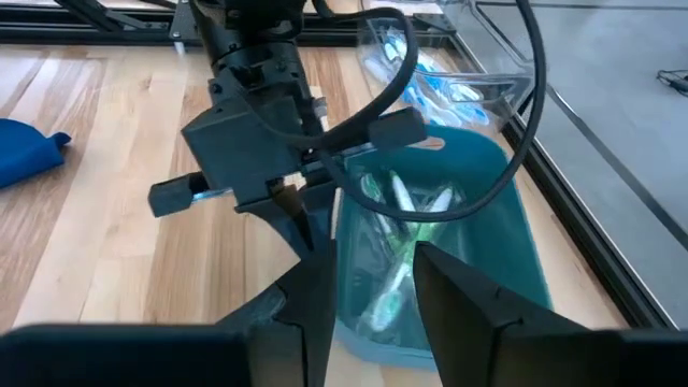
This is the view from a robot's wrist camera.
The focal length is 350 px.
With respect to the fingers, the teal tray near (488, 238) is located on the right.
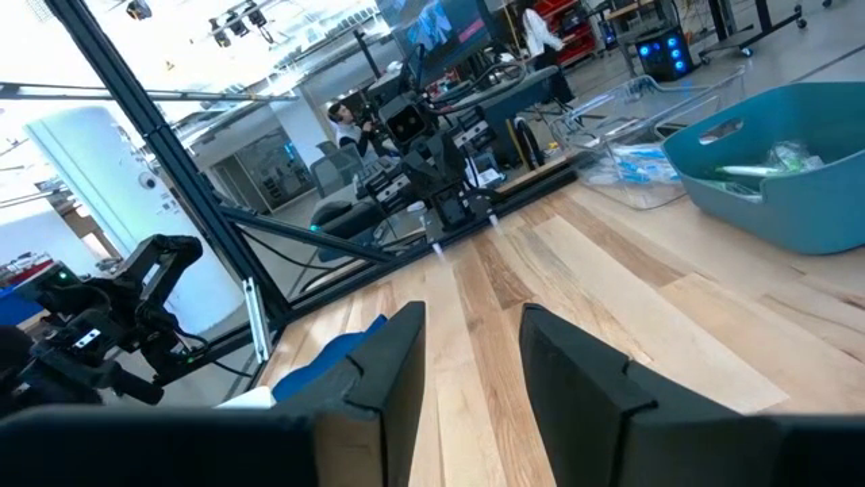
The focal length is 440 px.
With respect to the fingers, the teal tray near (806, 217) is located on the right.
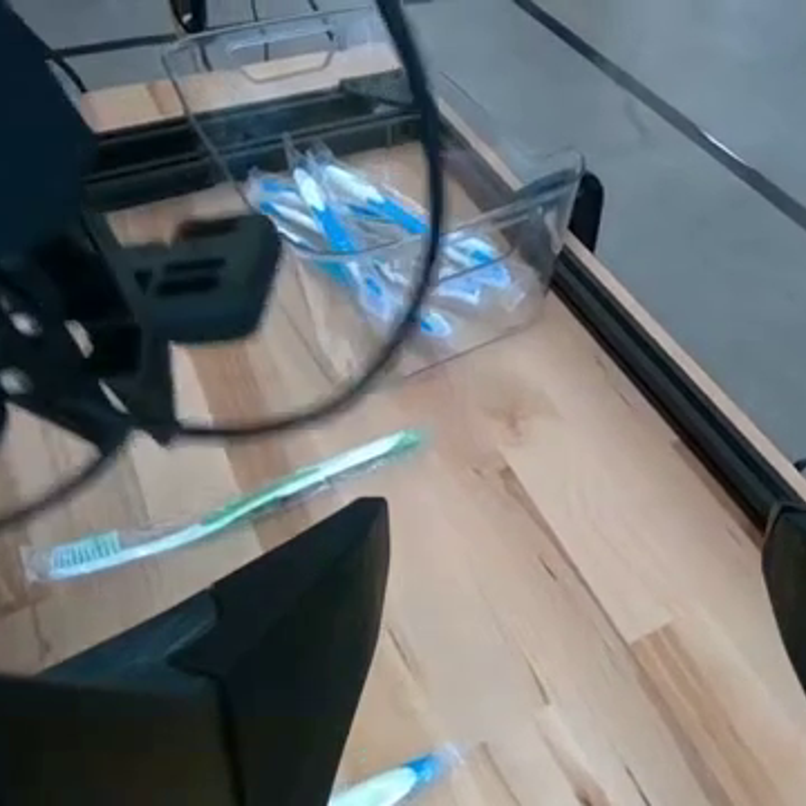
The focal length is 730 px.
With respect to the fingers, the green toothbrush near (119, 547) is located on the left.
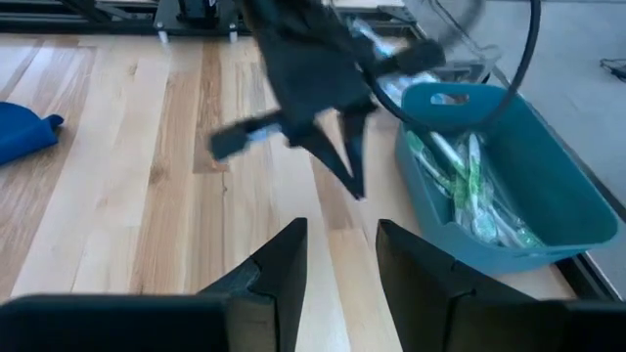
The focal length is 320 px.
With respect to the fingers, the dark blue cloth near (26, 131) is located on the left.
